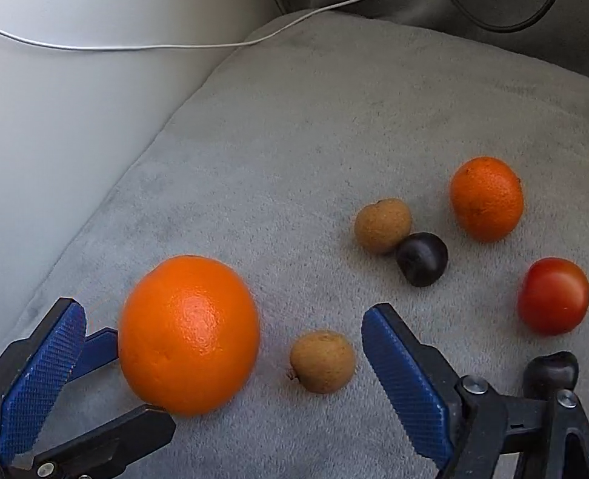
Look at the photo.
distance from camera to the mandarin at (487, 199) = 6 inches.
distance from camera to the large orange at (189, 336) = 5 inches.
distance from camera to point (184, 427) = 6 inches.
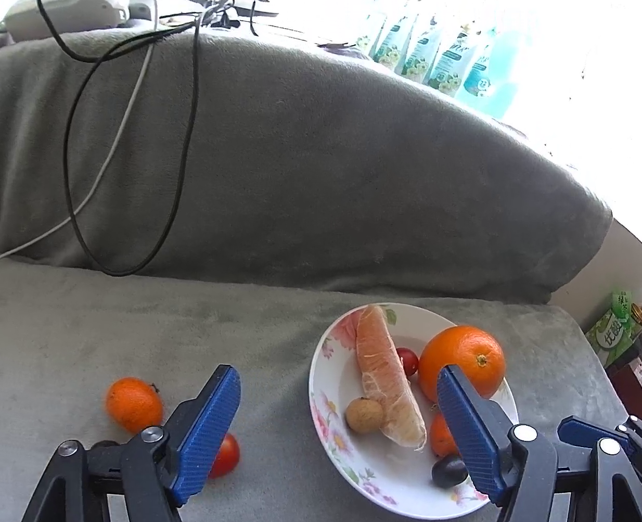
distance from camera to the grey sofa seat at (85, 323) = 8 inches.
distance from camera to point (241, 123) = 8 inches.
distance from camera to point (522, 44) = 17 inches.
